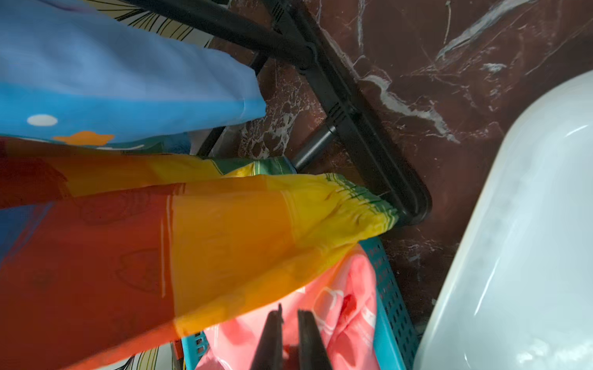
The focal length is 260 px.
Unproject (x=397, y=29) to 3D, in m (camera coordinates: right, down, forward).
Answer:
(0.101, -0.145, 0.260)

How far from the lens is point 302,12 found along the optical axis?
12.55 inches

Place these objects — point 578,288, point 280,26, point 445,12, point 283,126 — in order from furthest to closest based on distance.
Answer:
point 283,126 → point 280,26 → point 445,12 → point 578,288

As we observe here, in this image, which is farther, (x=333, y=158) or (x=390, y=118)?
(x=333, y=158)

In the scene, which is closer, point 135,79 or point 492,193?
point 135,79

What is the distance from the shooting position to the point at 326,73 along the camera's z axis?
0.279 m

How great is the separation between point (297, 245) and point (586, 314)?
0.657ft

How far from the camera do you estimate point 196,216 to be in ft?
0.523

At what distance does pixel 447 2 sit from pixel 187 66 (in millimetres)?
226

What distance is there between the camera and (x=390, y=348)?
19.8 cm

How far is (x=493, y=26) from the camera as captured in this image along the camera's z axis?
21.0 cm

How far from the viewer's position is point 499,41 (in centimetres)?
20.7

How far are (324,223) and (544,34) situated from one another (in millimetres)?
203

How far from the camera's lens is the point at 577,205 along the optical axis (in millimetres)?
182

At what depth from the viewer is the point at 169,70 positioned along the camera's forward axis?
0.150 meters

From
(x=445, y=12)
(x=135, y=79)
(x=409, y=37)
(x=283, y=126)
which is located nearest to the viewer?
(x=135, y=79)

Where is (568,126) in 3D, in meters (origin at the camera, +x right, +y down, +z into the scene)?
(0.158, -0.032, 0.157)

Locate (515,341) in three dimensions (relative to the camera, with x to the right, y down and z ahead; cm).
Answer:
(16.9, 11.2, 21.2)

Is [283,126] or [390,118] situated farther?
[283,126]

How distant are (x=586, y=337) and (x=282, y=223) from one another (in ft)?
0.712

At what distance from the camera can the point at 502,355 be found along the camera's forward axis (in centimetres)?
21.8

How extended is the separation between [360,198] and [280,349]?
0.142 metres

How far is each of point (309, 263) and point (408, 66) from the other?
0.208m
